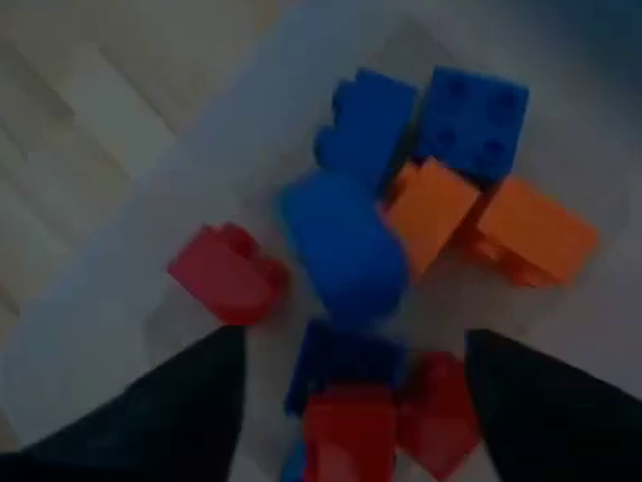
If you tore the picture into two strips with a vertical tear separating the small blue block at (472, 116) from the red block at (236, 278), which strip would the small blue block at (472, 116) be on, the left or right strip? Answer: right
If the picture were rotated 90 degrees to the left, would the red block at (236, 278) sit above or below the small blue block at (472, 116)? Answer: below
